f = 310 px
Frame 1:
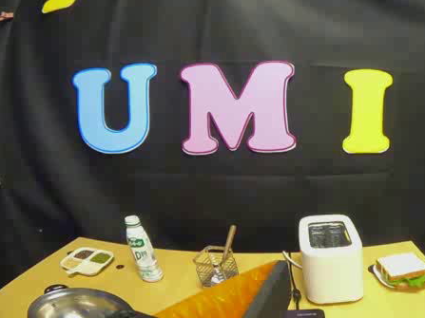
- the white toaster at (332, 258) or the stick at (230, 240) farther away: stick
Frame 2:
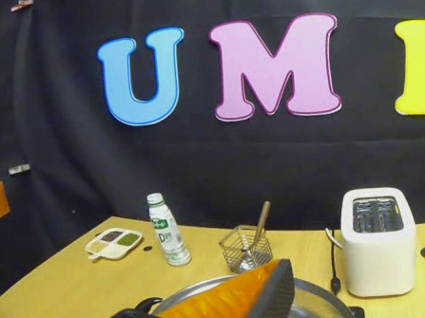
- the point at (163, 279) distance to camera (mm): 713
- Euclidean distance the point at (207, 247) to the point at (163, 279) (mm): 178
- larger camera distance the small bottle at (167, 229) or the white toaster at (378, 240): small bottle
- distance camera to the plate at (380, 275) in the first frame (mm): 605
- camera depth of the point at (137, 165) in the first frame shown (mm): 1101
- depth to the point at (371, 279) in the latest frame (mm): 439
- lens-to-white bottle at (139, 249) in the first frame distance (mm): 787
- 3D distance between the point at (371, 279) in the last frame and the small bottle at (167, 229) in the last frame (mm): 484
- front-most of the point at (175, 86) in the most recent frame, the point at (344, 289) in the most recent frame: point at (344, 289) in the most recent frame
